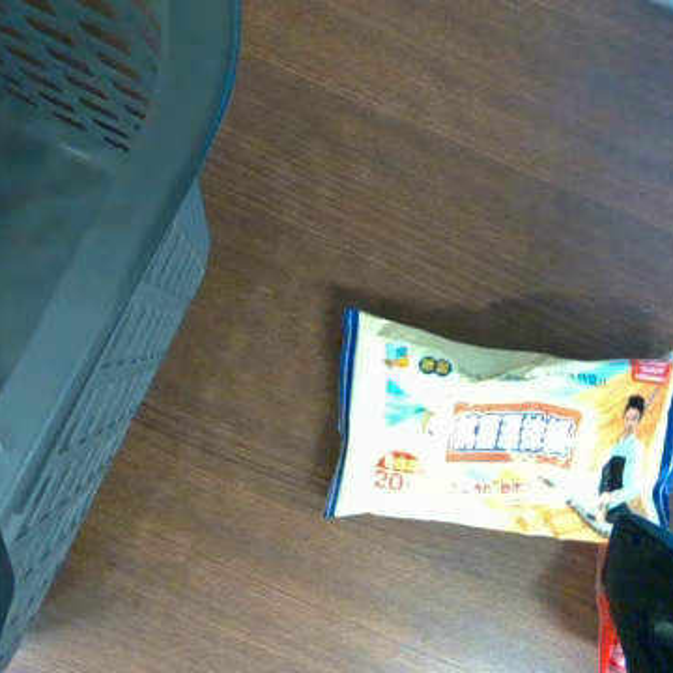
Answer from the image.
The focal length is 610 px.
To get my fingers lined up with the yellow snack packet near x=507, y=440, which way and how far do I move sideways? Use a full sentence.
Answer: With respect to the gripper tips, the lateral displacement of the yellow snack packet near x=507, y=440 is 12.4 cm right.
Project the fingertip-to-yellow snack packet near x=507, y=440 vector onto the approach axis: how long is it? Use a full sentence.
Answer: The remaining forward travel before the fingers are even with the yellow snack packet near x=507, y=440 is 24.5 cm.
